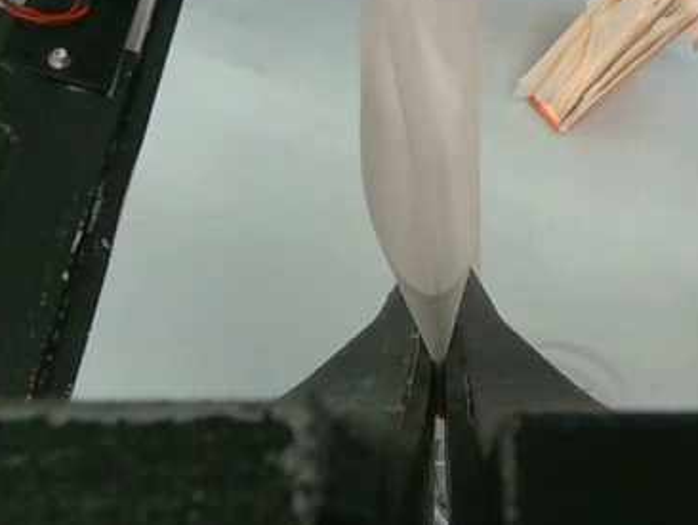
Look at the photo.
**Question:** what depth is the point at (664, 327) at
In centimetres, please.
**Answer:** 62 cm

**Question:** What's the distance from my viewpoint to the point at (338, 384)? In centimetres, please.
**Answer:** 9 cm

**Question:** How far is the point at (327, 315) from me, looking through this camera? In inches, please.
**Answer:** 21 in

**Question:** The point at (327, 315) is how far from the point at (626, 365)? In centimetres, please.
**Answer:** 25 cm

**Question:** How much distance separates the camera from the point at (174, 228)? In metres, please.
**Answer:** 0.53 m

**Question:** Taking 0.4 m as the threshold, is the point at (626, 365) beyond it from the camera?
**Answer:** yes

